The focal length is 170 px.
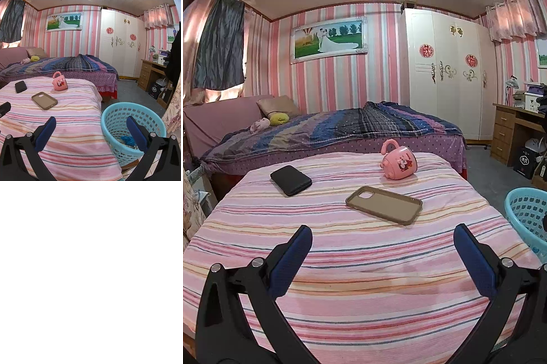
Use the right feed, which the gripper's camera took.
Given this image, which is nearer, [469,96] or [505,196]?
[505,196]

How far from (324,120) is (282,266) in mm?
1517

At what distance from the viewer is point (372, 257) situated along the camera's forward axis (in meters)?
0.237

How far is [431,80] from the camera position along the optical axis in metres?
1.965

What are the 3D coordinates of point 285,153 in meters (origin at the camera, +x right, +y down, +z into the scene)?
(-0.493, -0.171, 0.985)

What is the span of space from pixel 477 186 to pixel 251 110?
2.844 meters

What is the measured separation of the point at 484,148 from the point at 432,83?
1.271 metres

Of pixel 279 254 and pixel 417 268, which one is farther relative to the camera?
pixel 417 268

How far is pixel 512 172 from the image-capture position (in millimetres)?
1429

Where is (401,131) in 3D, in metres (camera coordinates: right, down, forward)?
(0.214, -0.299, 0.982)

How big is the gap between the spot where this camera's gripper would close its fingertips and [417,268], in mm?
130

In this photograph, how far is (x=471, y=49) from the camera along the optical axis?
1.672 m

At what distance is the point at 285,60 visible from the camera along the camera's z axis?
2270 millimetres

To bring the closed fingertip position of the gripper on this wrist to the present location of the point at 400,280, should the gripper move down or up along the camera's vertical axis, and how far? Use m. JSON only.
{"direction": "down", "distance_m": 0.094}

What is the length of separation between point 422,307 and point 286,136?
47.41 inches

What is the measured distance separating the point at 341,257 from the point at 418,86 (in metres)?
2.391

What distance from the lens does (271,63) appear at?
2.264m

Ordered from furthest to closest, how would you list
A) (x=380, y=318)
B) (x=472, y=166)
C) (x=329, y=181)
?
(x=472, y=166)
(x=329, y=181)
(x=380, y=318)

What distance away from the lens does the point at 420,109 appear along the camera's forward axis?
2.162 m

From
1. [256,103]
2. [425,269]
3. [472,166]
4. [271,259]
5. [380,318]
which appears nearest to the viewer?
[271,259]

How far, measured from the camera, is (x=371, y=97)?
2.670 meters

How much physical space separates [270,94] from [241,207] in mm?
3090

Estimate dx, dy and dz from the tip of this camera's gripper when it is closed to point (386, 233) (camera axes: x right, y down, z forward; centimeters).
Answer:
(2.2, 5.5, 14.7)

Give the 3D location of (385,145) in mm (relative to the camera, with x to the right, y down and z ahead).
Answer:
(52, -94, 437)

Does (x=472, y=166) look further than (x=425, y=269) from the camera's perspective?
Yes

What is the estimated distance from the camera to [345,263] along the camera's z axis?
0.754 feet

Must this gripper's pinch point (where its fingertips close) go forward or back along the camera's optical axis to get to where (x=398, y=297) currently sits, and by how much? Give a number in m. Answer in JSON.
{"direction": "forward", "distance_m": 0.042}
